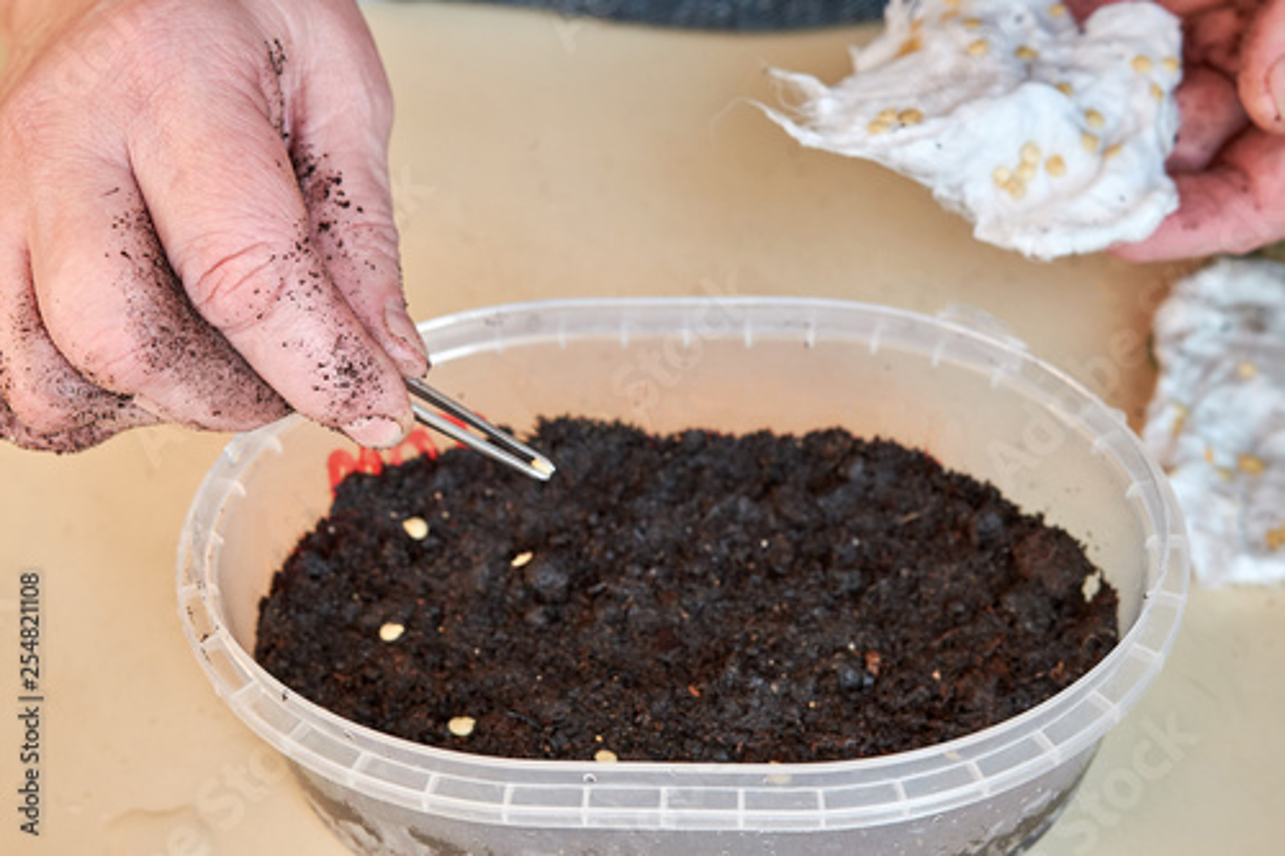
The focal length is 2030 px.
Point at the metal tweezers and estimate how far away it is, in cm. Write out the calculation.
Position in the image: (476, 422)
Edge pixels: (407, 389), (551, 474)
Apparent size = √((551 - 407)² + (474 - 389)²) = 167 px
True size ≈ 2.9 cm
Depth = focal length · true size / apparent size = 2030 · 2.9 / 167 = 35.3 cm
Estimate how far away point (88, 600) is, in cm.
37.2
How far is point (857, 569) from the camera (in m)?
0.356
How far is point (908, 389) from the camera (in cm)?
37.7
